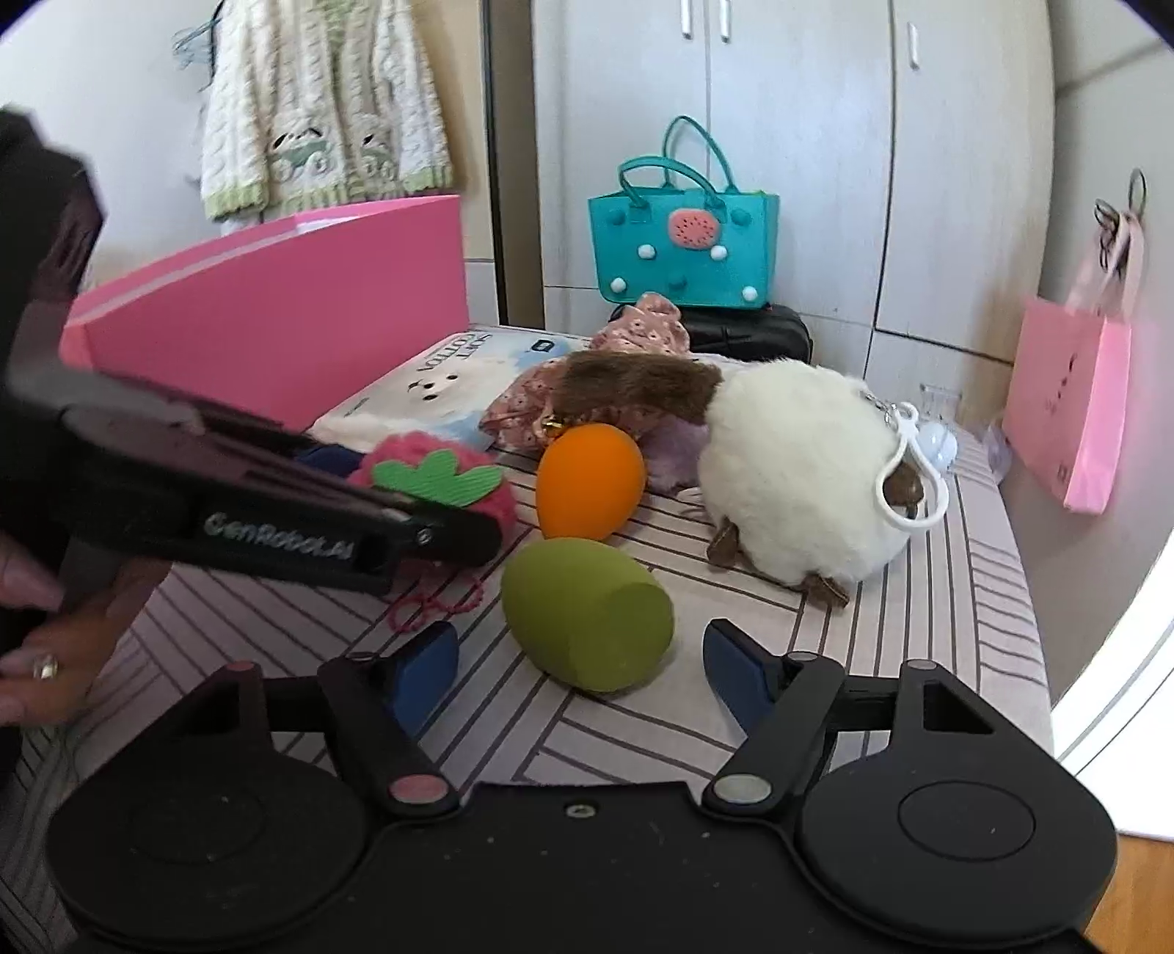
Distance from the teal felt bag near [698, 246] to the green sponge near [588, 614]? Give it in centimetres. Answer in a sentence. The distance separating the green sponge near [588, 614] and the teal felt bag near [698, 246] is roughly 82.9 centimeters.
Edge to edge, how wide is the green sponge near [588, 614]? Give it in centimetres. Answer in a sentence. The green sponge near [588, 614] has a width of 4.9 centimeters.
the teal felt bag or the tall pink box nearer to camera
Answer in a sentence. Between the tall pink box and the teal felt bag, the nearer to the camera turns out to be the tall pink box.
